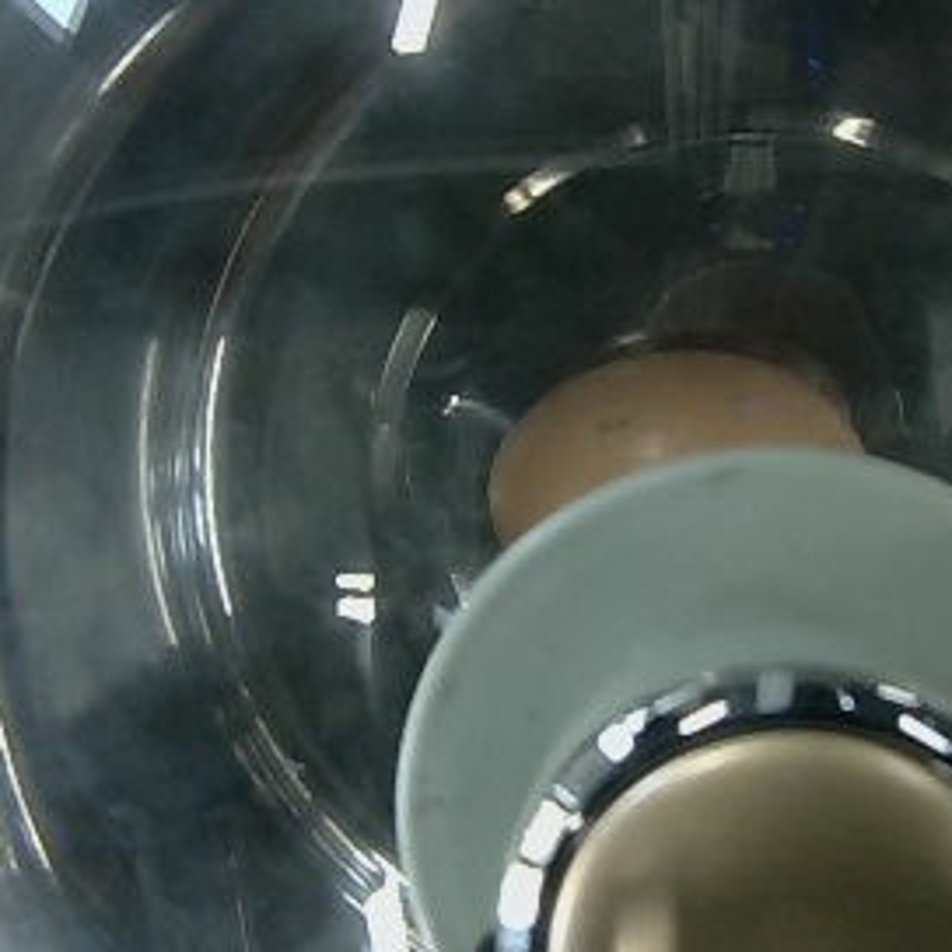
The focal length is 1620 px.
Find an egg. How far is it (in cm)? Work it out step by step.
Position in the image: (659, 404)
Edges: (492, 468), (814, 384)
Apparent size = sqrt((814 - 492)**2 + (468 - 384)**2) = 333 px
True size ~ 5.6 cm
Depth = focal length * true size / apparent size = 1620 * 5.6 / 333 = 27.2 cm
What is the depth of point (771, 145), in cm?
26.2
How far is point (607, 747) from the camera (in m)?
0.131
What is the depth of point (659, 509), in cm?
14.8
